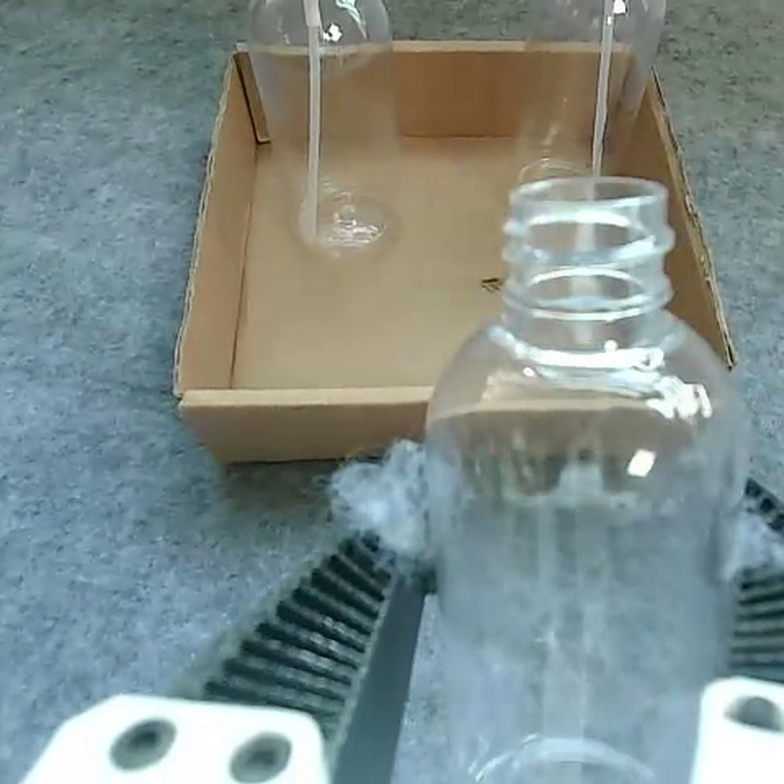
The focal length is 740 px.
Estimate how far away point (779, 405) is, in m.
0.254
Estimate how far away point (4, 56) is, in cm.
32.8
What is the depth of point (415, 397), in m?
0.202
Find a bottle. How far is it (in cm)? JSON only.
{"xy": [320, 53], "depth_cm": 21.0}
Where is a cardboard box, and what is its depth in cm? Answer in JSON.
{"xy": [314, 358], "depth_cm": 25.4}
